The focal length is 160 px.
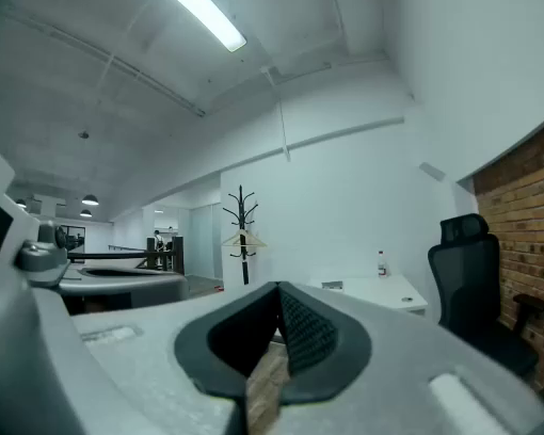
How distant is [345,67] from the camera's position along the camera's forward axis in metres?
1.368

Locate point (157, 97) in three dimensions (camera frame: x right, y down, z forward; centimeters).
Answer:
(-209.1, -206.5, 207.1)

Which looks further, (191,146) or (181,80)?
(191,146)

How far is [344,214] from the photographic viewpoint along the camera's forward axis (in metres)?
1.414

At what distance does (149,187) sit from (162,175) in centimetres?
70.6

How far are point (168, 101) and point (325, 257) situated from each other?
354.1cm

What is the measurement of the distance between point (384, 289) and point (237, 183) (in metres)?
1.925

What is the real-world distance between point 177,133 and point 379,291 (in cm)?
423.0

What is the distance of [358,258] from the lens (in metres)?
1.318

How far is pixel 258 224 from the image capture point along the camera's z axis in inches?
73.40

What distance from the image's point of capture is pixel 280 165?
1.792 metres

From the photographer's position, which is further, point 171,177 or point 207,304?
point 171,177

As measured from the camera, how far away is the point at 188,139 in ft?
9.064

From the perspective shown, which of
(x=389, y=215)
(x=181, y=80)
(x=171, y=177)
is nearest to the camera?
(x=389, y=215)

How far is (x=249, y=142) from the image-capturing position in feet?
6.501

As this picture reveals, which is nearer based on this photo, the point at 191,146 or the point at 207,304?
the point at 207,304

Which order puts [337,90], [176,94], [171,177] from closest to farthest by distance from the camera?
[337,90]
[176,94]
[171,177]

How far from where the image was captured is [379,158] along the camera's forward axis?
1274mm

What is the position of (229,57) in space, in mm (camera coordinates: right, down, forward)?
(-610, -2154, 1543)

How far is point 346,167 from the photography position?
1.427 metres

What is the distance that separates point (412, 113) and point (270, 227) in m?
1.929

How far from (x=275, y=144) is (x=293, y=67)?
46.72 inches

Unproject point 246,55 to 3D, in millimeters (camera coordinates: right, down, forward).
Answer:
(-370, -2152, 1541)
